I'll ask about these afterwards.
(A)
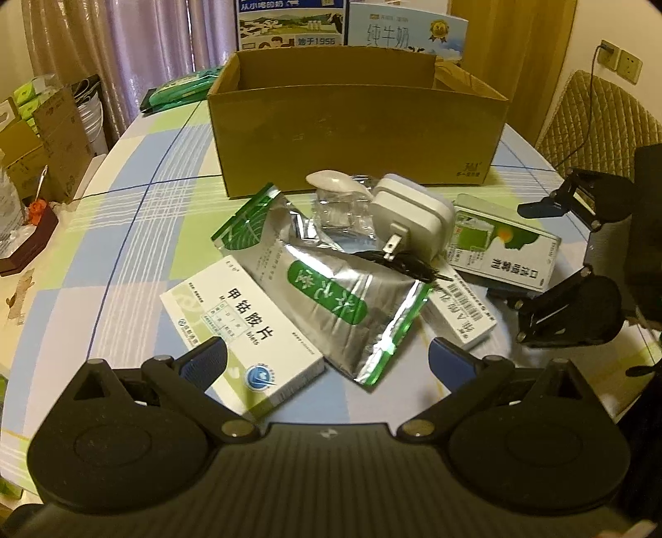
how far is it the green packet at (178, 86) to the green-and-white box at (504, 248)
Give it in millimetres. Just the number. 649
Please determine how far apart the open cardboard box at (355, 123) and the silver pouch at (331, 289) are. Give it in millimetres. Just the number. 180
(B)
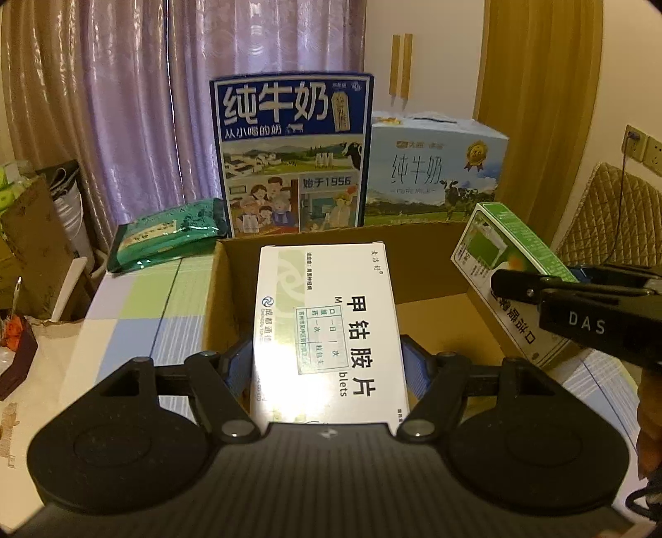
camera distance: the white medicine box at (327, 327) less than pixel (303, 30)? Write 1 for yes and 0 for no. 1
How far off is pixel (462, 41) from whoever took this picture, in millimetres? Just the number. 533
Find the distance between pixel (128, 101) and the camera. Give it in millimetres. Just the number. 1001
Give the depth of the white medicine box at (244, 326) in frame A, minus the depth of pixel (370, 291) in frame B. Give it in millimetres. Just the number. 55
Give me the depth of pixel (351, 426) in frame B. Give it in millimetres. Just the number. 62
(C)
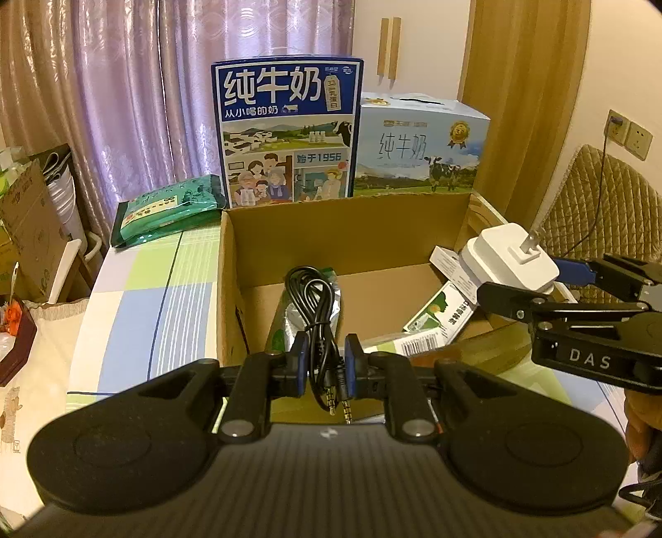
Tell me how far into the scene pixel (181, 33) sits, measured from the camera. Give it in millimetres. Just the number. 916
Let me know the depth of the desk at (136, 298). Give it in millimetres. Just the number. 389
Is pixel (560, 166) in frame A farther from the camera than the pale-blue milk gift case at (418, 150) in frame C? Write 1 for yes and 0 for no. 1
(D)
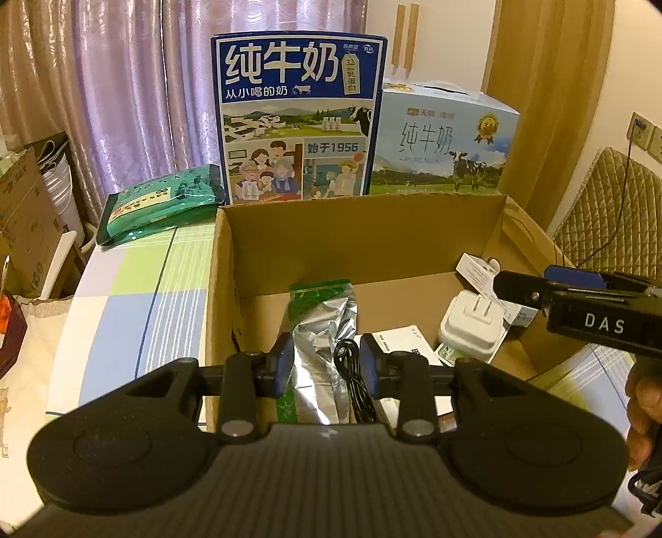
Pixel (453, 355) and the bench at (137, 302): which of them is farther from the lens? bench at (137, 302)
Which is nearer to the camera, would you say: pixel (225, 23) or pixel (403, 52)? pixel (403, 52)
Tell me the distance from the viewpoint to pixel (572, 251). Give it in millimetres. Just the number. 746
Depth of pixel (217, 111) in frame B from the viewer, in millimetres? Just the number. 362
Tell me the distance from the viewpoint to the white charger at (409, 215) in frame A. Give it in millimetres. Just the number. 208
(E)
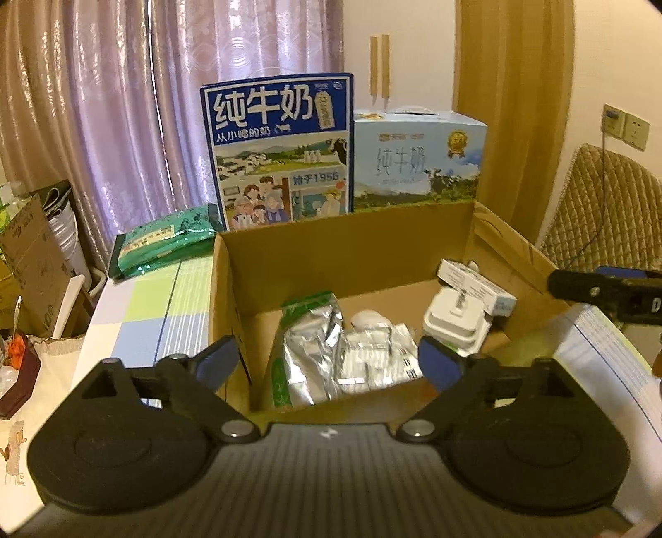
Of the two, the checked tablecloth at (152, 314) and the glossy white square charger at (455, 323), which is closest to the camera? glossy white square charger
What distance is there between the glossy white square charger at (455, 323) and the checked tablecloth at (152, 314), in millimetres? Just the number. 402
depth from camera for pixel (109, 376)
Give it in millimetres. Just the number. 72
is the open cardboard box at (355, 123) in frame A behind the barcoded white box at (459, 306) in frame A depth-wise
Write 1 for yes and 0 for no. 1
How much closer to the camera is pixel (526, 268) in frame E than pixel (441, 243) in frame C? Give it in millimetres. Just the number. 146
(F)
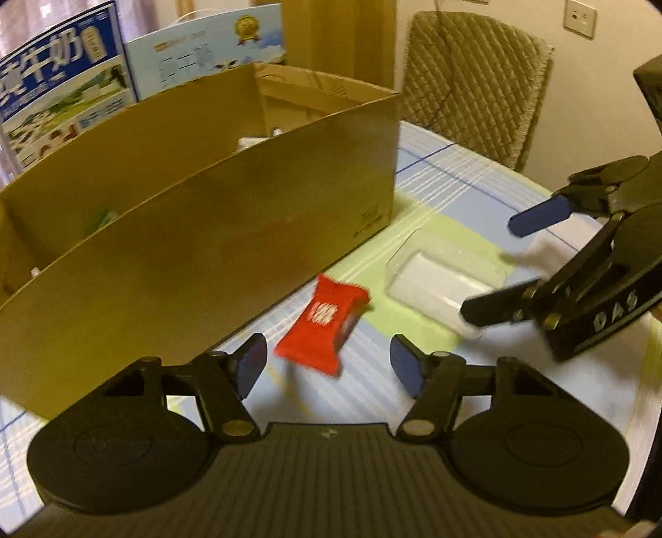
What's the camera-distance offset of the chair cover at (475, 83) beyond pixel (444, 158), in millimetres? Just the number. 269
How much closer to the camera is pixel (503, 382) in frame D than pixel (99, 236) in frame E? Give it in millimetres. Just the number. 1157
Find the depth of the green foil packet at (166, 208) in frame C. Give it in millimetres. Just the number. 470
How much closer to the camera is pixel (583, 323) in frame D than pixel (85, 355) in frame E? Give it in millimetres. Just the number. 221
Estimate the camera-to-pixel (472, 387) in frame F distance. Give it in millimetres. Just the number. 82
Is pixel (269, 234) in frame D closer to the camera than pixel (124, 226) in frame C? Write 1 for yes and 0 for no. 1
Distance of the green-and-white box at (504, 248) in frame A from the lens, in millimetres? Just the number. 241
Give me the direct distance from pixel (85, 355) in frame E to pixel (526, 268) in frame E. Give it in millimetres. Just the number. 583
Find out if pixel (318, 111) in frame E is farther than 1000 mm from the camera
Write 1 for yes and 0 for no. 0
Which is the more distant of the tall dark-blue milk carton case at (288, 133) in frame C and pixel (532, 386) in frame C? tall dark-blue milk carton case at (288, 133) in frame C
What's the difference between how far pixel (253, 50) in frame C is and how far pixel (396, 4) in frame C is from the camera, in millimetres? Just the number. 365
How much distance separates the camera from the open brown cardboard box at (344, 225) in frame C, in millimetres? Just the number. 384
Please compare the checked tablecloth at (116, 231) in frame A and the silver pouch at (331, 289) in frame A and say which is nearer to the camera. silver pouch
